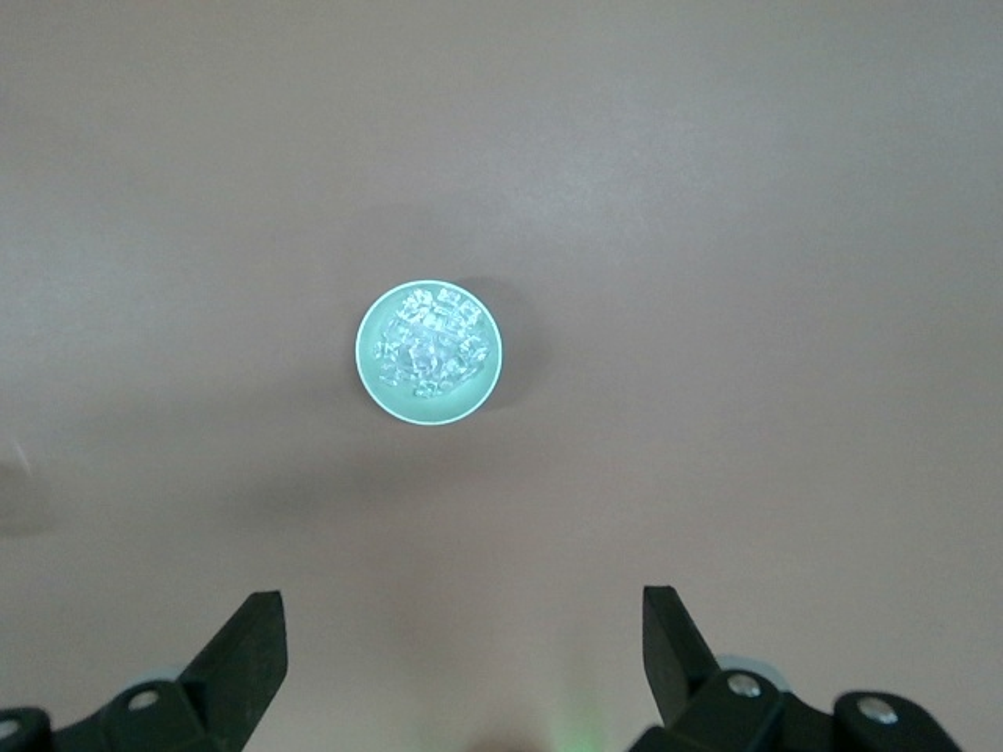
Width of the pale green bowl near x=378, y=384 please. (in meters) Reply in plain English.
The pale green bowl near x=378, y=384 is roughly 0.14 meters across.
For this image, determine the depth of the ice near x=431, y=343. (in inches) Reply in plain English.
The ice near x=431, y=343 sits 23 inches from the camera.
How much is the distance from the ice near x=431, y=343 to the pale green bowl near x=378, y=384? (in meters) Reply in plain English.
The direct distance between the ice near x=431, y=343 and the pale green bowl near x=378, y=384 works out to 0.06 meters.
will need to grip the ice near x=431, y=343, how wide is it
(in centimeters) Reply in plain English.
The true width of the ice near x=431, y=343 is 10 centimeters.
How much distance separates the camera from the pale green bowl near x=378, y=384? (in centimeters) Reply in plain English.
In camera coordinates, the pale green bowl near x=378, y=384 has a depth of 58 centimeters.
